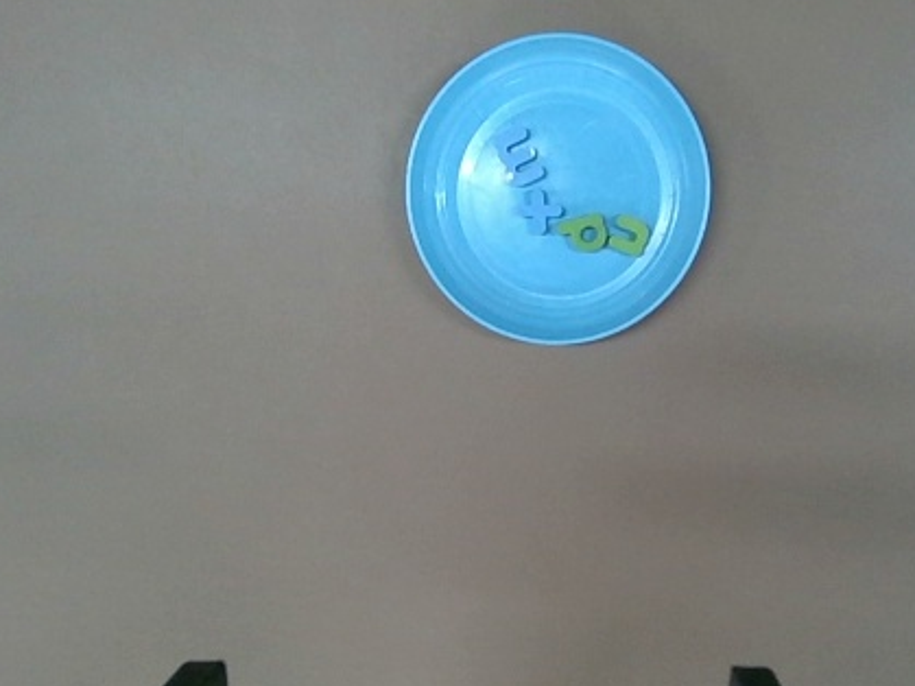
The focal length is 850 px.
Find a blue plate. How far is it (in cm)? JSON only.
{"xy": [555, 160], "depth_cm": 56.8}
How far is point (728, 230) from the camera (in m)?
0.576
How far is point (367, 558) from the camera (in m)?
0.634
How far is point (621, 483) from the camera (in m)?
0.614
